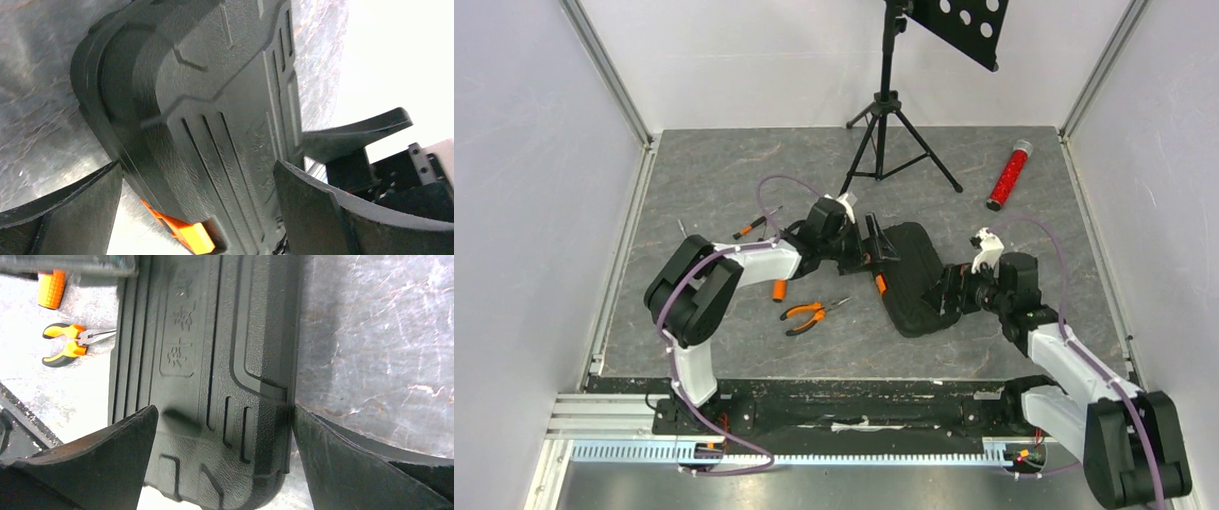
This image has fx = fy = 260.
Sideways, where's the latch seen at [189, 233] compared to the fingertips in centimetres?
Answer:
left: 0.5 centimeters
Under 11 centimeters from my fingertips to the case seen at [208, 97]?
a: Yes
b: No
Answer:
a
